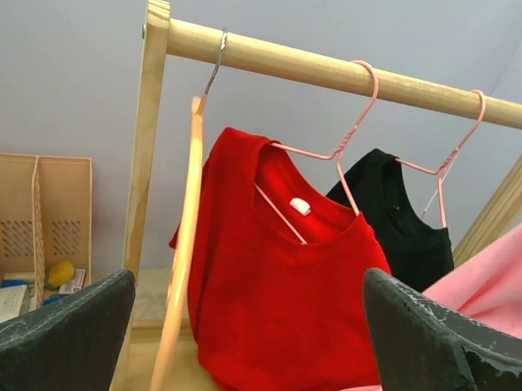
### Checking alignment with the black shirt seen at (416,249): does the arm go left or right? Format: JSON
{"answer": "right"}

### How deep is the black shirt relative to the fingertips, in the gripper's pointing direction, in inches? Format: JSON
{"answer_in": 8.2}

